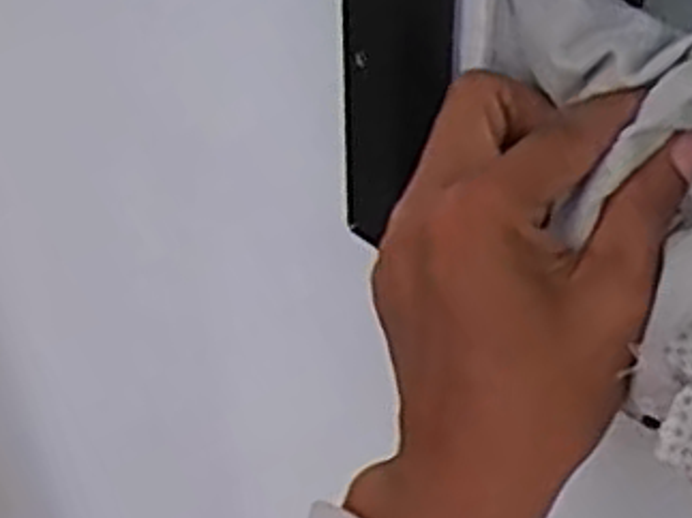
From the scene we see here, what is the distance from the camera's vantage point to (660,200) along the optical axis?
353mm

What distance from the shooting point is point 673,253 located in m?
0.338

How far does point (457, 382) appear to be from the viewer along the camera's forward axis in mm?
329

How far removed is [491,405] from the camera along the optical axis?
0.327 meters

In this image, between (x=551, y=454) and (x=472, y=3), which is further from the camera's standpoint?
(x=472, y=3)

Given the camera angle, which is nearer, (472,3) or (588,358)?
(588,358)

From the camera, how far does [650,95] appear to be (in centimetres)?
33.8

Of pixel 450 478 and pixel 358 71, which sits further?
pixel 358 71

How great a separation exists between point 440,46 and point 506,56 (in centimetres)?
2.1

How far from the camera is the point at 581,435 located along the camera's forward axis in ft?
1.095

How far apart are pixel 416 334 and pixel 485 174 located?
4.8cm

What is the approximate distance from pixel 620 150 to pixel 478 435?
89 mm

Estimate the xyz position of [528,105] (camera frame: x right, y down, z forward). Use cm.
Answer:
(5.5, -4.6, 36.8)

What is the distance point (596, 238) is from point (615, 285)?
0.068ft

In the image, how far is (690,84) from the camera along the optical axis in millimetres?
334

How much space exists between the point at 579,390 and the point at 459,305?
4.1 cm

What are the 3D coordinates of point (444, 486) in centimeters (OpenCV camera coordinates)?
(2.6, 6.1, 33.0)

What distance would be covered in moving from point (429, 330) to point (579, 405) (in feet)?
0.149

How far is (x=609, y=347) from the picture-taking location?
328 mm

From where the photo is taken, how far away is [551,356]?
1.067ft

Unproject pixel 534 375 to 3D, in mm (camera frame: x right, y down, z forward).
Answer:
(50, 31, 326)
